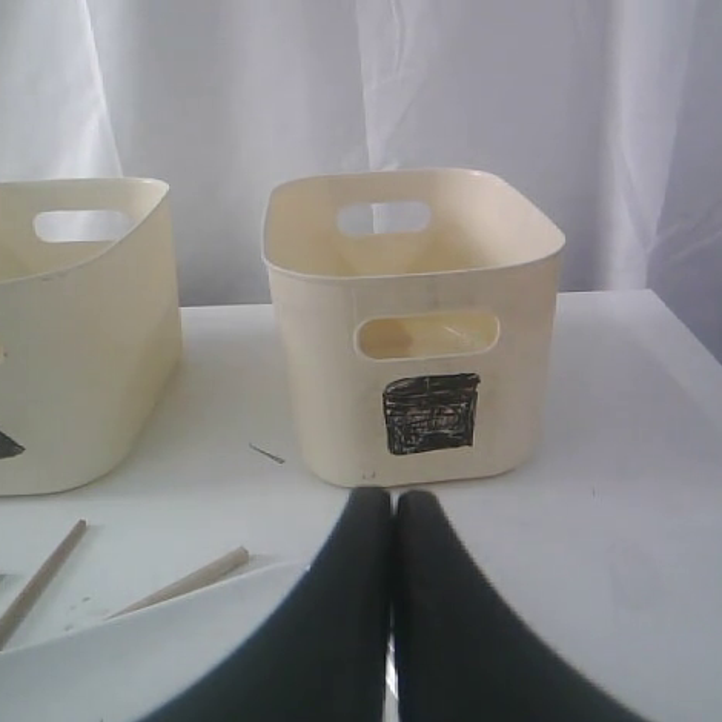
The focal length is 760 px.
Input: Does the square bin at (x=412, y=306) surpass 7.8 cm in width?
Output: yes
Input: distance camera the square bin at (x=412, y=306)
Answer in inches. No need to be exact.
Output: It's roughly 15 in from the lens.
